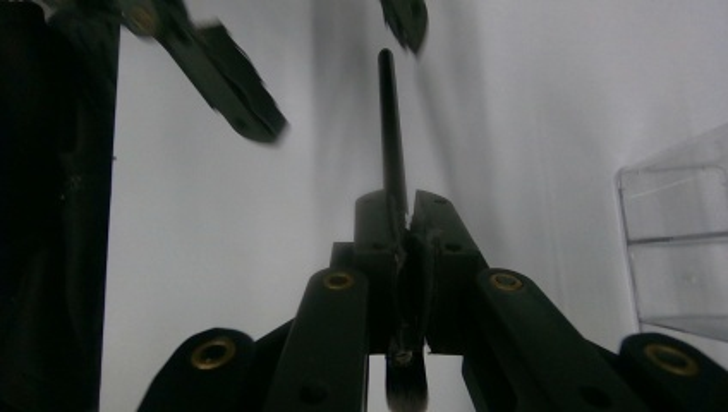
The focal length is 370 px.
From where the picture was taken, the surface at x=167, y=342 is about 9 in away.
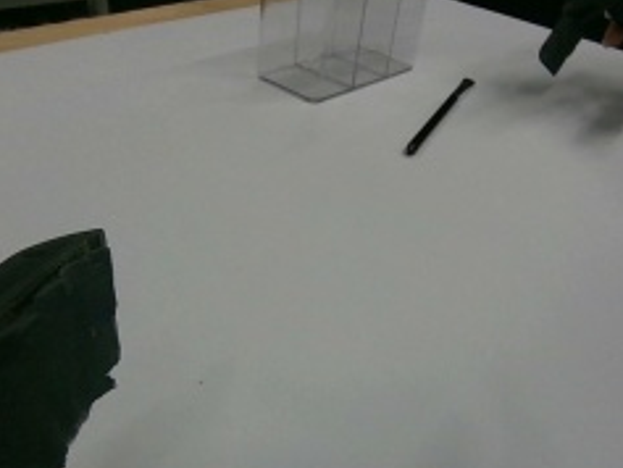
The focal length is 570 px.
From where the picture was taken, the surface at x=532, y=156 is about 14 in away.
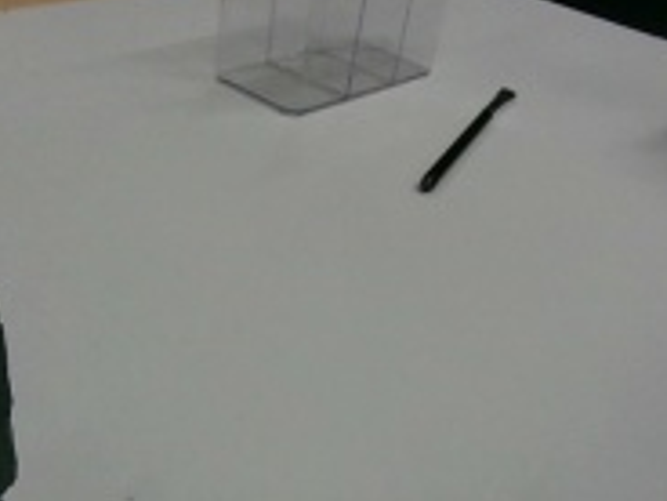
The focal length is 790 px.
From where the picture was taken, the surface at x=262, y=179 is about 13 in away.
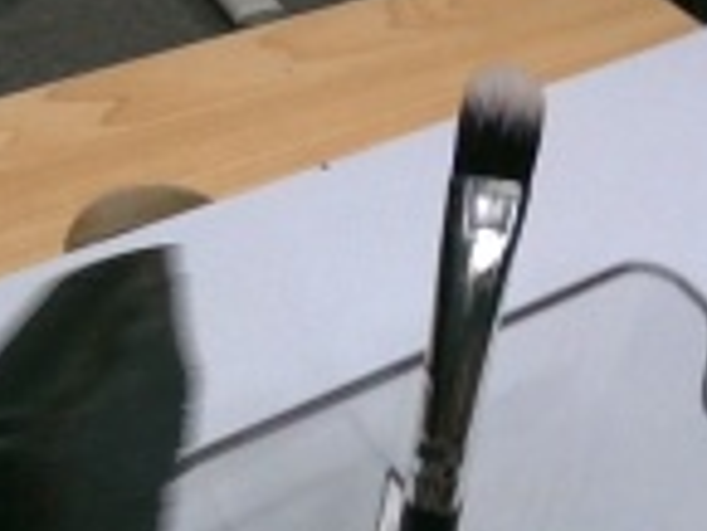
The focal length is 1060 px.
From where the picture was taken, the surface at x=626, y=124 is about 13 in away.
